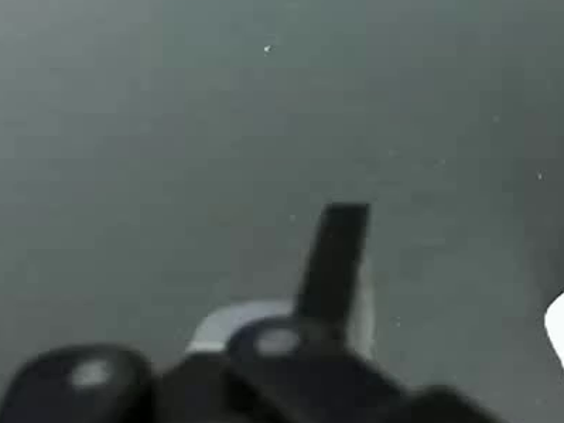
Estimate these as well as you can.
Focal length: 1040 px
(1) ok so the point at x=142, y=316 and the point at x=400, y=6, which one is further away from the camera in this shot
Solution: The point at x=142, y=316
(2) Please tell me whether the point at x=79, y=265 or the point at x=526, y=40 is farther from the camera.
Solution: The point at x=79, y=265
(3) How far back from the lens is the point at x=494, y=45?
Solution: 0.524 meters
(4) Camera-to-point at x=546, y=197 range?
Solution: 0.551 meters
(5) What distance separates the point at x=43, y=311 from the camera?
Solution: 0.630 meters
